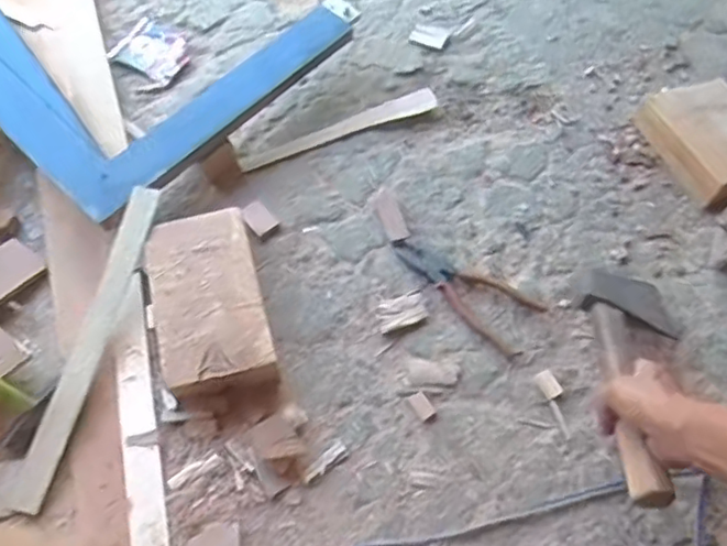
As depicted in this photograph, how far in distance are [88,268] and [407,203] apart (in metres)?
0.41

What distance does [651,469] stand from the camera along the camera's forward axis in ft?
1.94

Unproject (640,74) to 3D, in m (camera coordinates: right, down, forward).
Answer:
(0.414, -0.297, 0.977)

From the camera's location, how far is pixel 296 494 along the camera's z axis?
729 millimetres

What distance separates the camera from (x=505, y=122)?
95.9 centimetres

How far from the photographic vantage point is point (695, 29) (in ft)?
3.33

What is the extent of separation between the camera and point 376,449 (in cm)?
75.8

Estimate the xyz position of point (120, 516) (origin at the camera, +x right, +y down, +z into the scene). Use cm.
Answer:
(-25.1, 25.2, 71.2)

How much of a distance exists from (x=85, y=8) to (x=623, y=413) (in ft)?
3.05

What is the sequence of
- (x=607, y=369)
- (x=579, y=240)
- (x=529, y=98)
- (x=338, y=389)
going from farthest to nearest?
(x=529, y=98), (x=579, y=240), (x=338, y=389), (x=607, y=369)

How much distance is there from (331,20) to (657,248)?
1.764 feet

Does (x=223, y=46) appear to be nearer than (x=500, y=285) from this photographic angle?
No

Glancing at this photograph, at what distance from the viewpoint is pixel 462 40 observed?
1.01 meters

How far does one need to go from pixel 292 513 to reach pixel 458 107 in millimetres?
595

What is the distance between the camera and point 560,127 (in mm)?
946

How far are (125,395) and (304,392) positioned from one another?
0.650 ft

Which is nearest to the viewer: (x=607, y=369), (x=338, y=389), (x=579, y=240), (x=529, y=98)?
(x=607, y=369)

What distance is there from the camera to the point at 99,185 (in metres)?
0.82

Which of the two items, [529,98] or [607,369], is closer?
[607,369]

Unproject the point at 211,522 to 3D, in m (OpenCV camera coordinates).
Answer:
(-0.157, 0.258, 0.711)

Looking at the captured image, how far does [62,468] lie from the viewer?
0.74 metres

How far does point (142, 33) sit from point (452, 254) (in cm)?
58.5

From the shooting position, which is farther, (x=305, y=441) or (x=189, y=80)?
(x=189, y=80)
